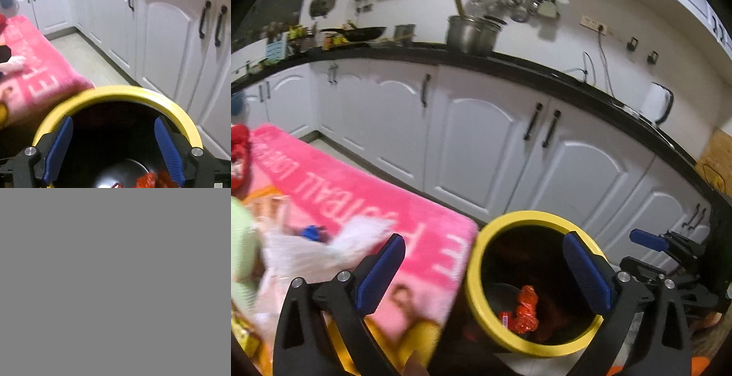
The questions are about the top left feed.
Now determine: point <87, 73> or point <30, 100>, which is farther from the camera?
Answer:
point <87, 73>
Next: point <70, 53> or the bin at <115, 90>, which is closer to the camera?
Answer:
bin at <115, 90>
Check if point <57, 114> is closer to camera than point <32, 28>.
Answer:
yes
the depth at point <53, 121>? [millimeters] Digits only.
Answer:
277
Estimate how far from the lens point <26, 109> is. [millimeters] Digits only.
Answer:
258
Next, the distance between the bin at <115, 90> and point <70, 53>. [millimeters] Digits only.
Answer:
1283
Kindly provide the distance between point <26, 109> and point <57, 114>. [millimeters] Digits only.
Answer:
60
